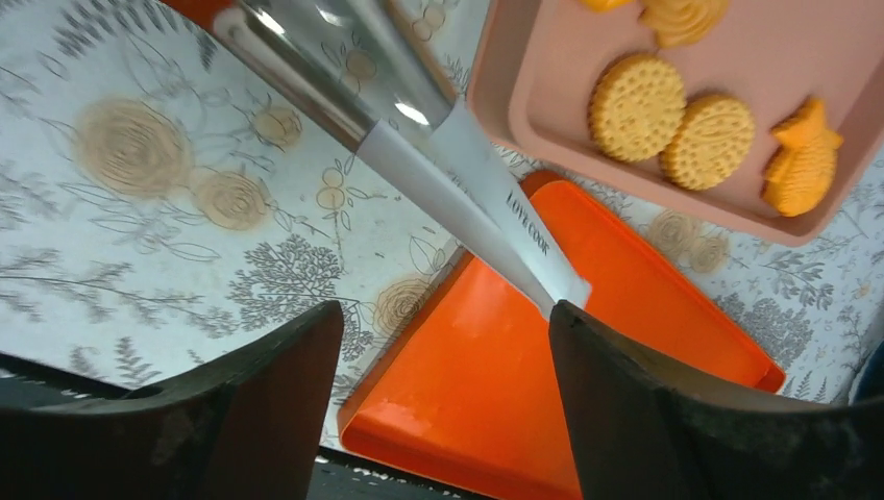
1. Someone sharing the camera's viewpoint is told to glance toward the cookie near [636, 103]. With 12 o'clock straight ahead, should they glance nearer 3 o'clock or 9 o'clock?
3 o'clock
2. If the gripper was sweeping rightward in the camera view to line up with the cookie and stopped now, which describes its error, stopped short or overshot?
stopped short
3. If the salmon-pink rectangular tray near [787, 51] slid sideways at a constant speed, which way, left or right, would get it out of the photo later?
left
